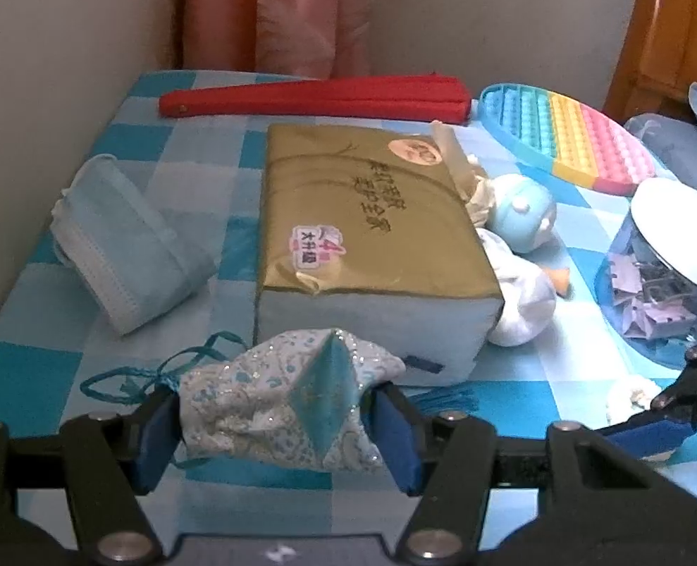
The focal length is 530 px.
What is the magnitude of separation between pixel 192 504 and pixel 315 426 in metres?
0.072

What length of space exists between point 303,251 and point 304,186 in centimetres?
4.5

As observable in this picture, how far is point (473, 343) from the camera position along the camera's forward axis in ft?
0.708

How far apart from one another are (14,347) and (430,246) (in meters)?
0.194

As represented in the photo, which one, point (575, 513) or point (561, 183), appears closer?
point (575, 513)

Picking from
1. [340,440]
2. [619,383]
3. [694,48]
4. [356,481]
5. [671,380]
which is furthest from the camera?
[694,48]

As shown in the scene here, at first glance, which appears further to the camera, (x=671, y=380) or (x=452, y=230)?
(x=671, y=380)

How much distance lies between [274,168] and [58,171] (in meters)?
0.156

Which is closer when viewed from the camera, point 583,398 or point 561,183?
point 583,398

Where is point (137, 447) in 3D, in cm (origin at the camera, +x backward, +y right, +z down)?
(-9.5, -4.1, 3.3)

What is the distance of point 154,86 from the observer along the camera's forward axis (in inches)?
17.21

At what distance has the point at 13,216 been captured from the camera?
0.233 m

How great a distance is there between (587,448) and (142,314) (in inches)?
7.68

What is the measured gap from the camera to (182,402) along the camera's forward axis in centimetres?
12.9

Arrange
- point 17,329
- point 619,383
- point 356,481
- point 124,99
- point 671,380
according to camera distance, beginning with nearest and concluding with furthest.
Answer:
point 356,481 → point 17,329 → point 619,383 → point 671,380 → point 124,99

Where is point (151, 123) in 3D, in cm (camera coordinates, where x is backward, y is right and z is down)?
(-38.2, -15.4, -12.7)

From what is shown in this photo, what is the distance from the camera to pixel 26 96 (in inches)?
9.01

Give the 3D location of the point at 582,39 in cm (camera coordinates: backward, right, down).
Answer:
(-111.5, 60.1, -59.0)

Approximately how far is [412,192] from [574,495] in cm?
18.4

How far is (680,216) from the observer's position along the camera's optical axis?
0.261 metres

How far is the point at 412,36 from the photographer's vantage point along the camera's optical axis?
1.103 meters

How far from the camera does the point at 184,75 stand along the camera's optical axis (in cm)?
46.2

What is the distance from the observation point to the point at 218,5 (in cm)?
54.7
